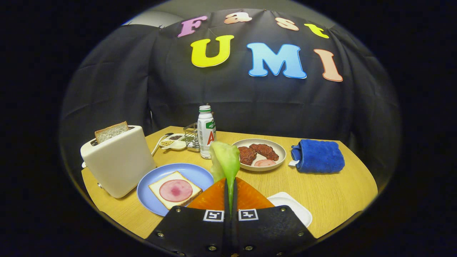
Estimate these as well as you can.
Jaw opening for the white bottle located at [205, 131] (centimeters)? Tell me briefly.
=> The white bottle located at [205, 131] measures 6.2 centimeters across.
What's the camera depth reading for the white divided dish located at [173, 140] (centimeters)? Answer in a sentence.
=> The white divided dish located at [173, 140] has a depth from the camera of 51.3 centimeters.
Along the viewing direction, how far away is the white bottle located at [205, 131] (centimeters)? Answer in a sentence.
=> The z-distance from the camera to the white bottle located at [205, 131] is 37.4 centimeters.
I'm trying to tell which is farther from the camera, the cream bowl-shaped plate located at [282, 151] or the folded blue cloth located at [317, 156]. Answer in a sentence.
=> Seen from the camera, of the cream bowl-shaped plate located at [282, 151] and the folded blue cloth located at [317, 156] the further one is the cream bowl-shaped plate.
